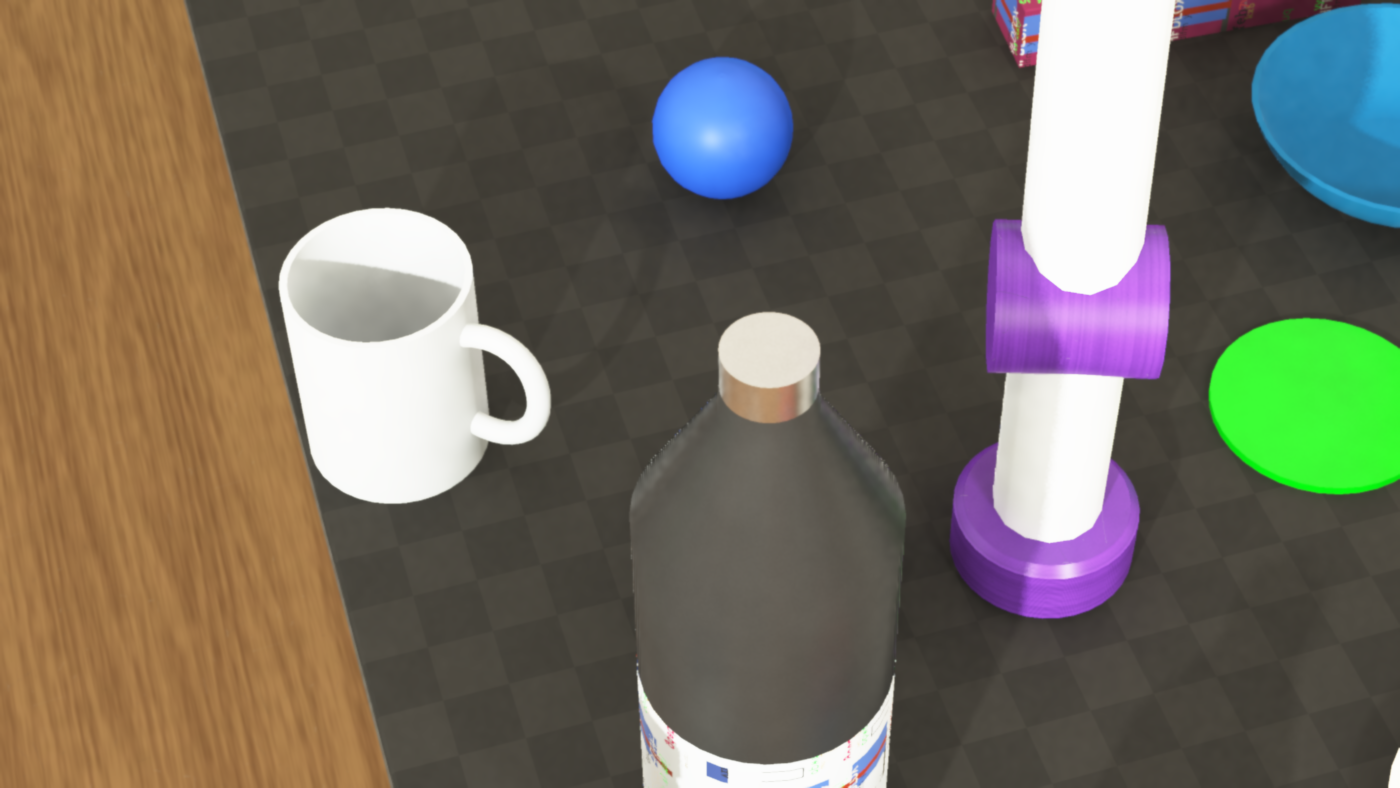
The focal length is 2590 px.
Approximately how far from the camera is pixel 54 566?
7.408ft

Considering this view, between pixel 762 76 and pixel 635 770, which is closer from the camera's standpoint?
pixel 635 770

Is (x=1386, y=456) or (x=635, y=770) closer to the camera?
(x=635, y=770)

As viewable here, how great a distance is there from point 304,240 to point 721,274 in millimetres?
215

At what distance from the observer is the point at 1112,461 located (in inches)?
43.08

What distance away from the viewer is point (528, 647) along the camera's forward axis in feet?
3.529

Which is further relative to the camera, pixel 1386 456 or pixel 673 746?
pixel 1386 456

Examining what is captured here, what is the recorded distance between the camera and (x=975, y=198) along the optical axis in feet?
4.084

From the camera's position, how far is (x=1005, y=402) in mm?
1030

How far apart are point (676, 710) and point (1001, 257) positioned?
8.86 inches

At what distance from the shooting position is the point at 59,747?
213.5 centimetres

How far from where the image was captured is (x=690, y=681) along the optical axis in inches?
32.73

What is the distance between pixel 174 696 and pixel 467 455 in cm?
111.5

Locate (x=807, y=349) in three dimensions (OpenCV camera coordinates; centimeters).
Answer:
(3.2, -1.3, 76.5)

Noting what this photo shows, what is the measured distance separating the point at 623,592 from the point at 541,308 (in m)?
0.169

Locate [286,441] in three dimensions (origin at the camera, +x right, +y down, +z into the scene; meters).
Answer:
(-0.375, 0.043, 2.348)

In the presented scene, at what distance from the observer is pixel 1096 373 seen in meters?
0.978
